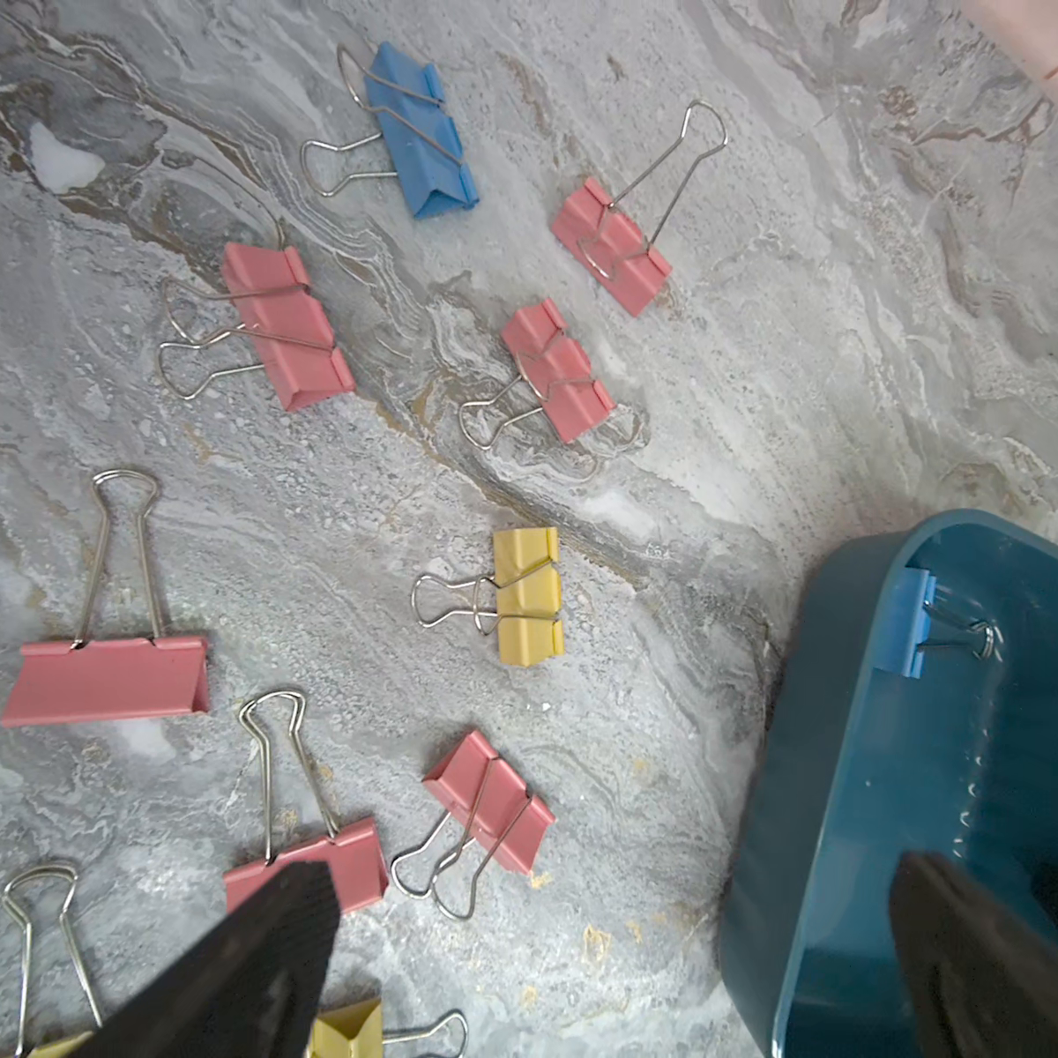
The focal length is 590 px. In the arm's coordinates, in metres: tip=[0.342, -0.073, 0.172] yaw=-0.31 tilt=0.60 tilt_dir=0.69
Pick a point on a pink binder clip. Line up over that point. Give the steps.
Pink binder clip: pixel (84, 677)
Spot straight below the gripper: (480, 683)
Error right in the picture ≈ -0.126 m
Error up in the picture ≈ 0.013 m
Picture right, in the arm's axes = (cos(yaw), sin(yaw)) = (cos(-0.31), sin(-0.31)) = (0.952, -0.305)
Picture up, in the arm's axes = (-sin(yaw), cos(yaw)) = (0.305, 0.952)
Move = error right * picture right + error up * picture up = -0.126 * (0.952, -0.305) + 0.013 * (0.305, 0.952) = (-0.116, 0.051) m
Target = tip + move = (0.342, -0.073) + (-0.116, 0.051) = (0.226, -0.022) m
Distance to move = sqrt((-0.116)^2 + 0.051^2) = 0.127 m
Lined up before the move (within 0.02 m)? 0.127 >= 0.02, so no
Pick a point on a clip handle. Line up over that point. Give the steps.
Clip handle: pixel (119, 472)
Spot straight below the gripper: (480, 683)
Error right in the picture ≈ -0.121 m
Error up in the picture ≈ 0.076 m
Picture right, in the arm's axes = (cos(yaw), sin(yaw)) = (cos(-0.31), sin(-0.31)) = (0.952, -0.305)
Picture up, in the arm's axes = (-sin(yaw), cos(yaw)) = (0.305, 0.952)
Move = error right * picture right + error up * picture up = -0.121 * (0.952, -0.305) + 0.076 * (0.305, 0.952) = (-0.092, 0.109) m
Target = tip + move = (0.342, -0.073) + (-0.092, 0.109) = (0.250, 0.036) m
Distance to move = sqrt((-0.092)^2 + 0.109^2) = 0.143 m
Lined up before the move (within 0.02 m)? 0.143 >= 0.02, so no
